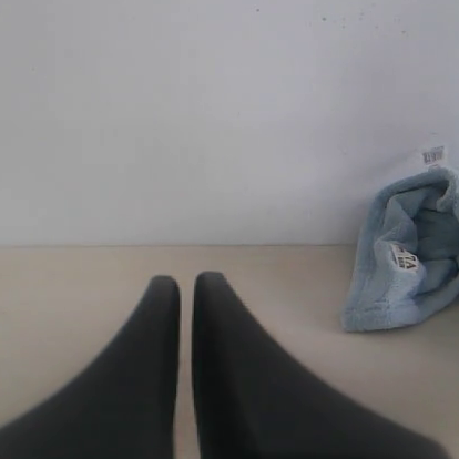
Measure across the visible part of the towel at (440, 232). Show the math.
True span ≈ 13.9 cm
Opposite edges: (440, 167), (442, 307)
Span in pixels = √((442 - 440)² + (307 - 167)²) = 140 px
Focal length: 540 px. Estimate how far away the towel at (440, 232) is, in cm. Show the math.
Depth = focal length · true span / span in pixels = 540 · 13.9 / 140 = 53.6 cm
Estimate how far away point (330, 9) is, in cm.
60.1
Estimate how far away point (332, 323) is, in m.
0.534
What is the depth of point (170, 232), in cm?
70.7
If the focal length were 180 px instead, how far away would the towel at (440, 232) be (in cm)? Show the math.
Depth = focal length · true span / span in pixels = 180 · 13.9 / 140 = 17.9 cm
